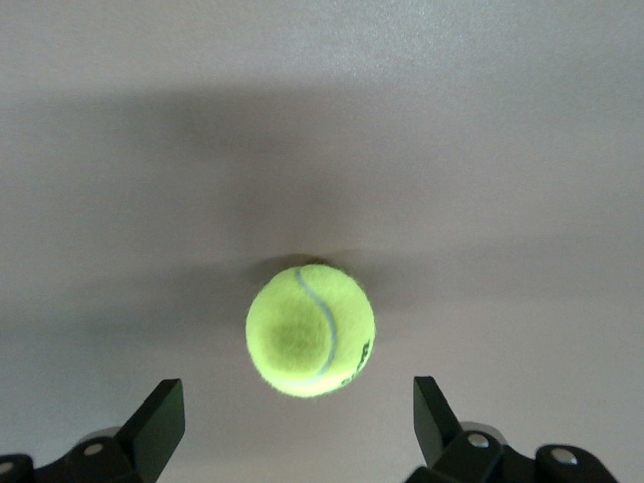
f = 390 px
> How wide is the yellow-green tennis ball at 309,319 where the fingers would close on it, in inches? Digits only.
2.5
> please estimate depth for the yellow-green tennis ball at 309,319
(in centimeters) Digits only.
18.0
